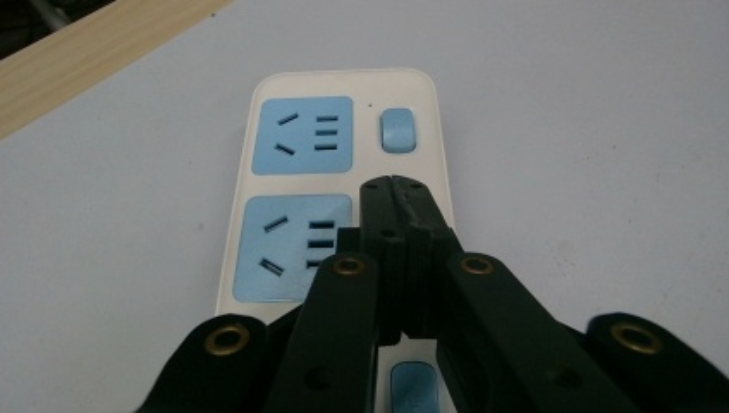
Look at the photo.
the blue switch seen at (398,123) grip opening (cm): 1.1
